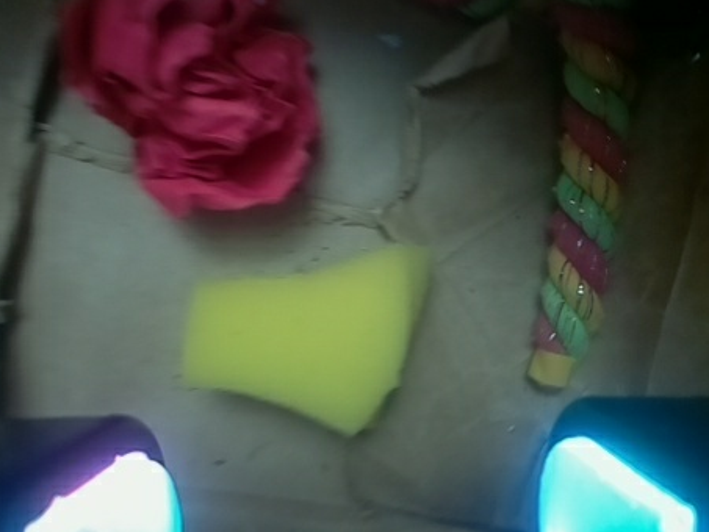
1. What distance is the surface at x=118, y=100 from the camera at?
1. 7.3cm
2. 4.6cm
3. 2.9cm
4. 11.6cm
4
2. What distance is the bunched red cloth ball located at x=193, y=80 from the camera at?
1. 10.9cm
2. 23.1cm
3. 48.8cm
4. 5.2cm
1
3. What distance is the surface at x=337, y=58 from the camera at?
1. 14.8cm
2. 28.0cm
1
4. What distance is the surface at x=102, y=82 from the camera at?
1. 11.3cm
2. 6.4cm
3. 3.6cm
1
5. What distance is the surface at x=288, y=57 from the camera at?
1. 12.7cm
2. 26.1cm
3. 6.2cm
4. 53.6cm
1
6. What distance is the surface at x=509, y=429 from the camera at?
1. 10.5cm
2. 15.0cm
2
